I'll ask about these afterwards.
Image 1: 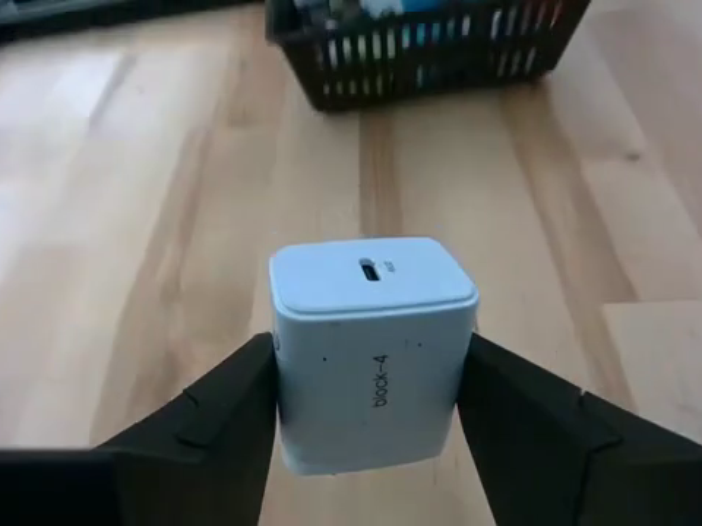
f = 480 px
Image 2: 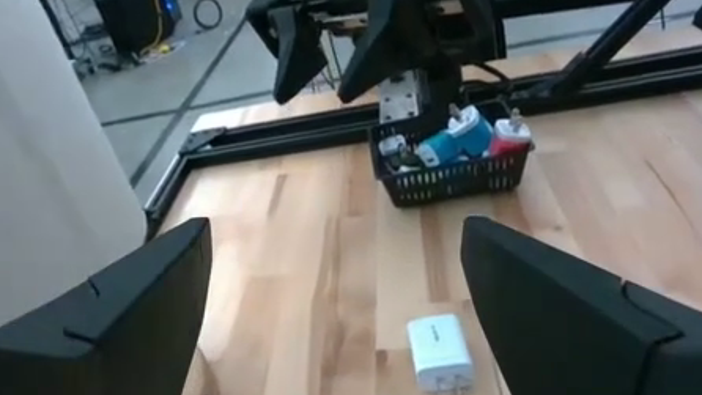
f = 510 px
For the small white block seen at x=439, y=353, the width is 4 cm.
